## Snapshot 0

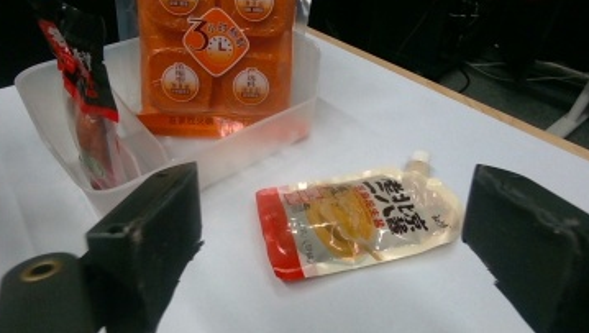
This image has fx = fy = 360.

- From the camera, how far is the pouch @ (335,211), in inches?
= 10.9
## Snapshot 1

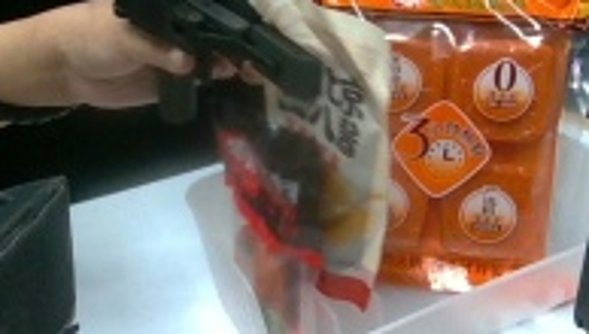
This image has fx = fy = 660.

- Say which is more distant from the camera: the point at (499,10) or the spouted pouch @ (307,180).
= point at (499,10)
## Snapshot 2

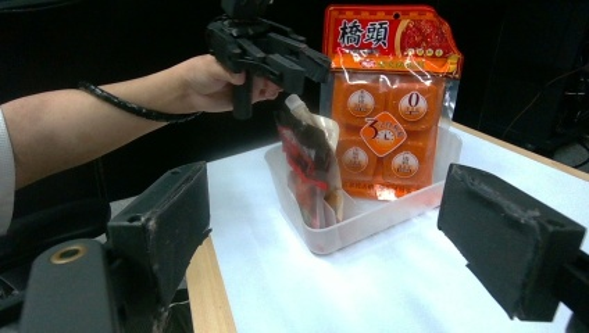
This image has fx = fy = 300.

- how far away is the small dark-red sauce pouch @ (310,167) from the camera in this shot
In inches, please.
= 13.0
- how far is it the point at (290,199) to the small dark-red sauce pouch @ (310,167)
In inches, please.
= 2.3
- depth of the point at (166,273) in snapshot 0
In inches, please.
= 3.0
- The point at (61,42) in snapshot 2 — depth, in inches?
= 34.0
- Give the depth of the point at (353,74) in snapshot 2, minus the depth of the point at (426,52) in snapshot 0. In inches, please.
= -44.4
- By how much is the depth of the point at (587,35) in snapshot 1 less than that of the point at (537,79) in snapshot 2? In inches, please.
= 34.0
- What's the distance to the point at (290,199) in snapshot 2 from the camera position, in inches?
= 14.5
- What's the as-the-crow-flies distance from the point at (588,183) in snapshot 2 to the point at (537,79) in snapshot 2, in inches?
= 45.3
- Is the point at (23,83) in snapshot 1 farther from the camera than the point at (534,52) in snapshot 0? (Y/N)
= N
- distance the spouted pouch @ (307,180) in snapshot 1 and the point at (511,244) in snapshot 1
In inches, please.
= 6.8
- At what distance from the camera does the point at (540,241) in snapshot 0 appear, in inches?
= 2.7
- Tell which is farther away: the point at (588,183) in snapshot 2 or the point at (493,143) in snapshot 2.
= point at (493,143) in snapshot 2
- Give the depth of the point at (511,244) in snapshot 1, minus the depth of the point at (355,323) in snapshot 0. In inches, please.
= 8.0
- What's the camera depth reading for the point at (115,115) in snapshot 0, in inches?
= 9.4
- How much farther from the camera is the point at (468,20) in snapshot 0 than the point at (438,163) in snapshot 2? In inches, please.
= 48.8
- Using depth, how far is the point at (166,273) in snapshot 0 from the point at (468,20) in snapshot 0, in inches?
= 75.9
